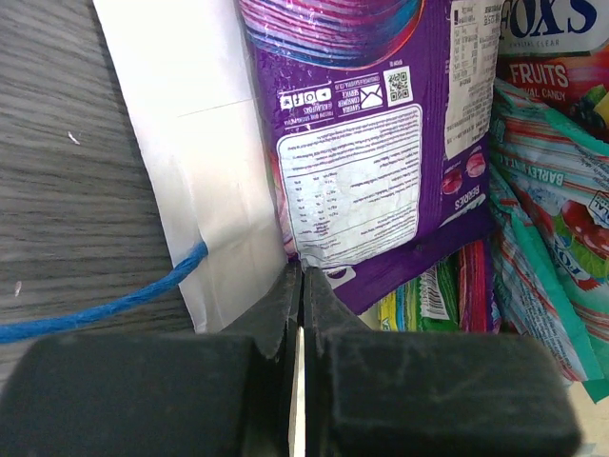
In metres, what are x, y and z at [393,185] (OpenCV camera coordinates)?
(0.032, -0.016, 0.137)

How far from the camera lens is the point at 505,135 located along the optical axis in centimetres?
18.5

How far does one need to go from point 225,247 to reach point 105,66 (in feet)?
0.187

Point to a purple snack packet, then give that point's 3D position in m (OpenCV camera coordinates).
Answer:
[363, 124], at (0.019, -0.034, 0.119)

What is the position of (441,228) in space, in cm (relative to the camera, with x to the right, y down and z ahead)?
(6.1, 0.0, 16.7)

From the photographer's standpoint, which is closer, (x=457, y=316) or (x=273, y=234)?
(x=273, y=234)

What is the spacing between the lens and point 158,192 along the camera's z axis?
0.320ft

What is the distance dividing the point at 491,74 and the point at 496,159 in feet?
0.170

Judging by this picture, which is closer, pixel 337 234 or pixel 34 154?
pixel 34 154

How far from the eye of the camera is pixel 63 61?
0.255 feet

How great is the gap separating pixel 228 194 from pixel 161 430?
0.284ft

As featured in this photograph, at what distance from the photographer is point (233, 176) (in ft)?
0.366

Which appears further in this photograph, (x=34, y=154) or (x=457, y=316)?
(x=457, y=316)

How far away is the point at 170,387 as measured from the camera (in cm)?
3.2

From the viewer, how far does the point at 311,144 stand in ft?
0.374

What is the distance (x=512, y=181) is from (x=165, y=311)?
168 millimetres

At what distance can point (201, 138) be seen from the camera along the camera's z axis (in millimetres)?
102

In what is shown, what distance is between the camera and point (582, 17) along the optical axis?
0.154 metres
